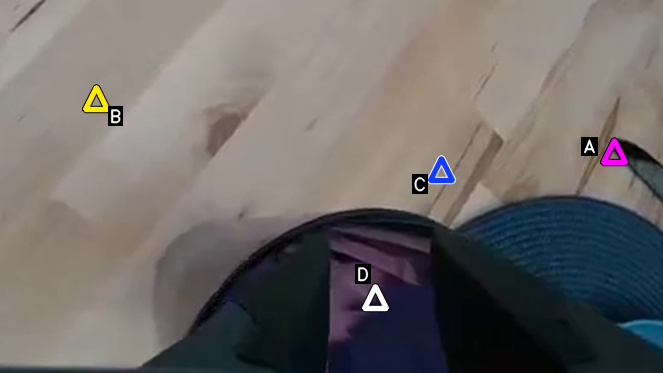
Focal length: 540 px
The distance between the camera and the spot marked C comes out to 31.5 cm.
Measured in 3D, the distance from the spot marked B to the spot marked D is 17.3 cm.
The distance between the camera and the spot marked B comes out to 24.0 cm.
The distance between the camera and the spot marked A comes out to 37.2 cm.
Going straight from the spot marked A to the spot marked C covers 14.5 cm.
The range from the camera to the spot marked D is 29.5 cm.
